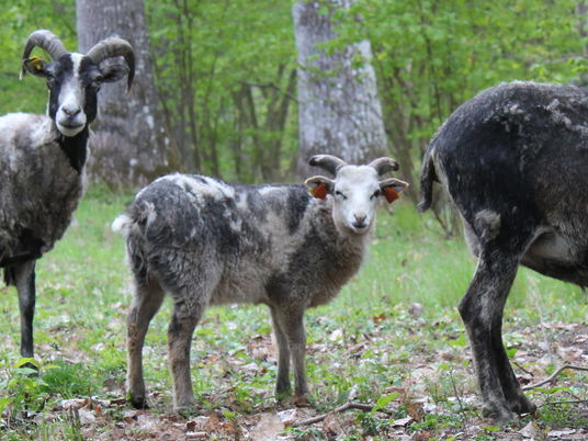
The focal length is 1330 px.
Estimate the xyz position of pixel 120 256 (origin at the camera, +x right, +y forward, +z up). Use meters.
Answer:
(-2.01, 15.31, -0.41)

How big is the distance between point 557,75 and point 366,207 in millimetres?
11791

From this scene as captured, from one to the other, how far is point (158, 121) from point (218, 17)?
402 cm

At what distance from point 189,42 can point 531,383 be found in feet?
45.6

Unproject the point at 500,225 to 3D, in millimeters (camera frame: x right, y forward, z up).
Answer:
(1186, 7635, -29)

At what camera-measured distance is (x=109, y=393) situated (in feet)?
27.1

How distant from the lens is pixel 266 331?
11197mm

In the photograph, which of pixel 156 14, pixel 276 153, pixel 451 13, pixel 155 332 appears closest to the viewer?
pixel 155 332

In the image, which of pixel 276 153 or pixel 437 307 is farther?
pixel 276 153

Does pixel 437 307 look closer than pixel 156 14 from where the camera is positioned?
Yes

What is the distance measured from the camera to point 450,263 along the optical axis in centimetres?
1284

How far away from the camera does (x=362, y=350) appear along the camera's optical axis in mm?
9992

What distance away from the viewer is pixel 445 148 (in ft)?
25.6

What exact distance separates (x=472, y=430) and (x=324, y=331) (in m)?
3.76

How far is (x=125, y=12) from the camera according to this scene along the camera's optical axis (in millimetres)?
18524

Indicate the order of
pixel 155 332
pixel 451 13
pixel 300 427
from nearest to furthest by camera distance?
pixel 300 427
pixel 155 332
pixel 451 13

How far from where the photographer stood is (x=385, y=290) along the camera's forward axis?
1265cm

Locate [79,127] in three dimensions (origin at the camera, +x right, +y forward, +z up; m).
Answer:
(-1.53, 9.50, 0.66)

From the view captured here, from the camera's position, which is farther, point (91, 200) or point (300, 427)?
point (91, 200)

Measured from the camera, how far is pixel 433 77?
18293mm

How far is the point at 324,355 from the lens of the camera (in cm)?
988

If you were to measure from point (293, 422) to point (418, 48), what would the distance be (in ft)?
37.0

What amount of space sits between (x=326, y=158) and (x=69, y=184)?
2.13 metres
